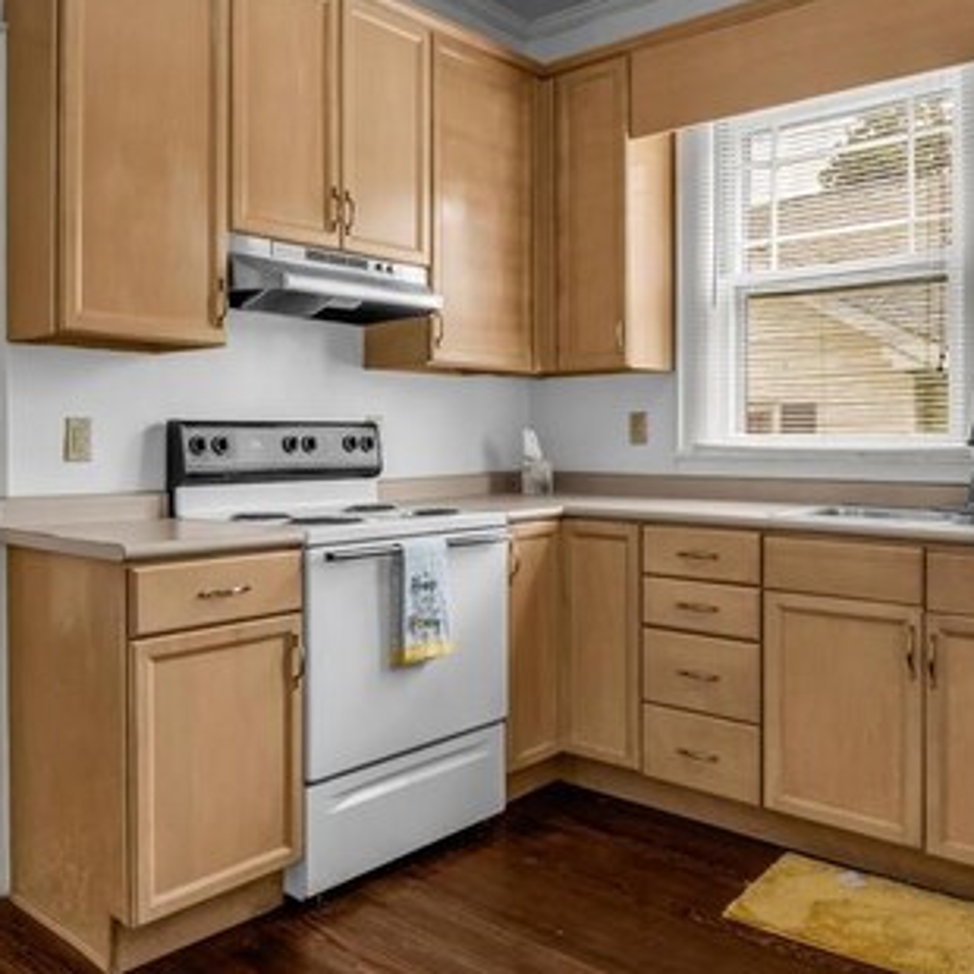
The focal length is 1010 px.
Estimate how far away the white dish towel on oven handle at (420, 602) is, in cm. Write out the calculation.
Edge pixels: (423, 538), (423, 665)
True size: about 34.0 cm
Size in the image = 665 - 538 = 127 px
Depth = focal length * true size / size in the image = 1010 * 34.0 / 127 = 270.4 cm
